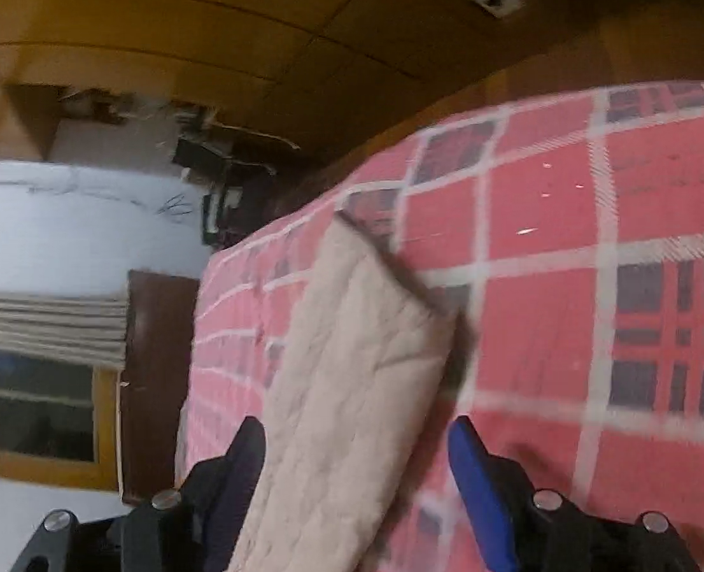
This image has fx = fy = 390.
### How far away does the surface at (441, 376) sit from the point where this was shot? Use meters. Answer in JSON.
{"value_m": 0.14}

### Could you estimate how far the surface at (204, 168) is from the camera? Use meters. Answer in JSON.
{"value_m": 2.17}

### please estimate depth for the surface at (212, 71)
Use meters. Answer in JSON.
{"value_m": 1.39}

